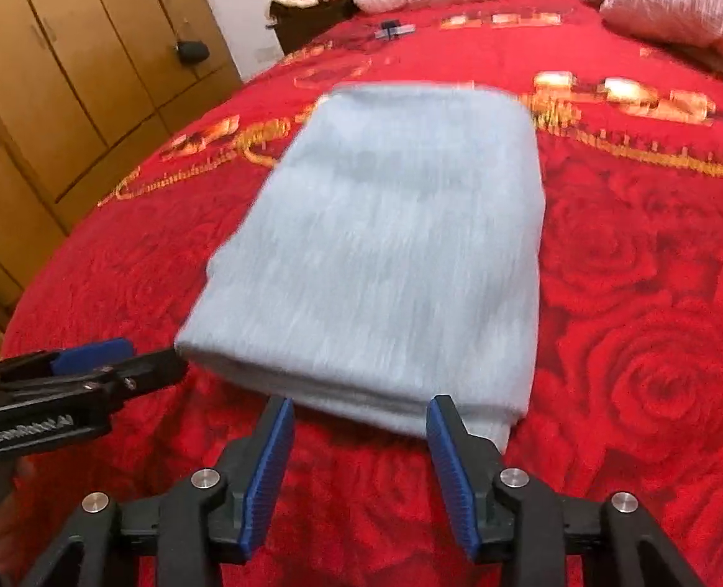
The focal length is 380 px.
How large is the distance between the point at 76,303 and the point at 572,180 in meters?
0.419

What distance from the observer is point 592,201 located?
188 millimetres

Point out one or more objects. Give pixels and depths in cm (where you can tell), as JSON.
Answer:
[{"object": "folded pants", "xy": [392, 233], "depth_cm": 16.2}, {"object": "wooden wardrobe", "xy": [50, 46]}]

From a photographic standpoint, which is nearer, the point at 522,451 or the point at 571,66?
the point at 522,451

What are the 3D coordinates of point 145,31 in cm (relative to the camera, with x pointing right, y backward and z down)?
(-121.4, -151.5, -149.5)

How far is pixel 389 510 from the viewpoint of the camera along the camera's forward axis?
0.408 ft

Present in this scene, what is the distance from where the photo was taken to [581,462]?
4.36 inches

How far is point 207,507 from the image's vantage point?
0.066 m

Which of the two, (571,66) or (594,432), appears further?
(571,66)

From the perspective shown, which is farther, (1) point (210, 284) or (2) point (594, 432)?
(1) point (210, 284)

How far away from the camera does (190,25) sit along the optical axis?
1.804 meters

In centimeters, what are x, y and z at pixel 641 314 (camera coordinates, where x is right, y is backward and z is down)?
(12.3, -13.5, 0.8)

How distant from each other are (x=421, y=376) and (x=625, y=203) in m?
0.166

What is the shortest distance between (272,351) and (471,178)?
0.114m

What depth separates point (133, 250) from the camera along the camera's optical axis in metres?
0.311

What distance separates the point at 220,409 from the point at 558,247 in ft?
0.619

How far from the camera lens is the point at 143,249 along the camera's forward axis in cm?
30.3

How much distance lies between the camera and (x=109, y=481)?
6.36 inches
